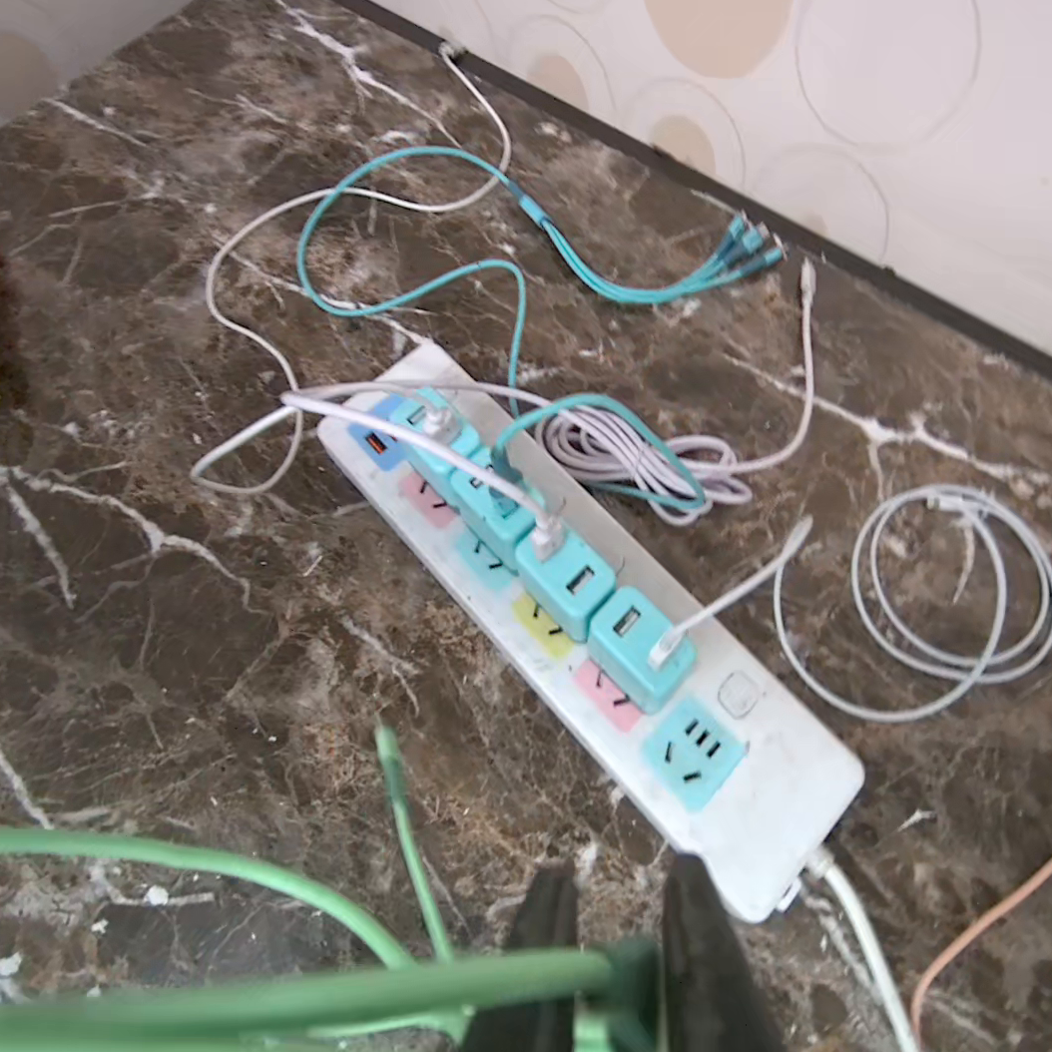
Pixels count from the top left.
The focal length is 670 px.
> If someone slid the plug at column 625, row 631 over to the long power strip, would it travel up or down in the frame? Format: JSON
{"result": "down"}
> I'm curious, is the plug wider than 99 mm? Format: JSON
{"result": false}
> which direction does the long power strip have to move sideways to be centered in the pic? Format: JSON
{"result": "left"}
